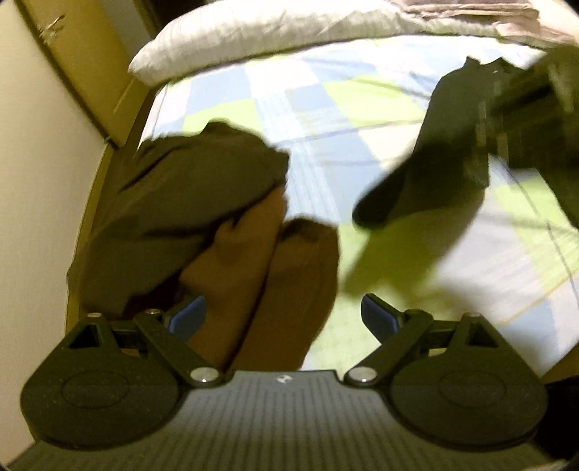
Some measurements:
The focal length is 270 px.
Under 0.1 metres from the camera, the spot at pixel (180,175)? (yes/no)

No.

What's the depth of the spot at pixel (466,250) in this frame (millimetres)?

That's 269 millimetres.

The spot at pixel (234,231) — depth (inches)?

Looks like 11.3 inches.

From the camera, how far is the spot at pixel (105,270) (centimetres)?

I'd estimate 22.2 centimetres.

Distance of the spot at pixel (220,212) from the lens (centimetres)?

The camera is 28.7 centimetres from the spot at pixel (220,212).

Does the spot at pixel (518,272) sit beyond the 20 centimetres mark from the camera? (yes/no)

Yes.

